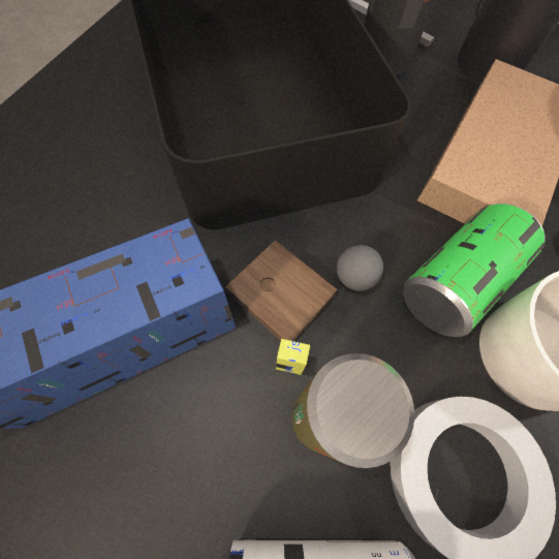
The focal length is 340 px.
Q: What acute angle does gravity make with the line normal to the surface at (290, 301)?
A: Roughly 0 deg
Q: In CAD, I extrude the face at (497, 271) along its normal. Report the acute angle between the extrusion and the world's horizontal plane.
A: Roughly 67 deg
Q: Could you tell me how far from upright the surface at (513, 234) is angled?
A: Roughly 87 deg
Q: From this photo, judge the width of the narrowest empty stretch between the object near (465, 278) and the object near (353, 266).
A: Roughly 2 centimeters
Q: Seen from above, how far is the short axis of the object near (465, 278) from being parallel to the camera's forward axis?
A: Roughly 42 deg
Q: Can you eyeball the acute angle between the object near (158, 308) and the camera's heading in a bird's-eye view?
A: Roughly 60 deg
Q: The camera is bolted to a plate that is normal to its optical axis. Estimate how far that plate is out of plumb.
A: Roughly 66 deg
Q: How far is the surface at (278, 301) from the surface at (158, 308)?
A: Roughly 12 centimeters
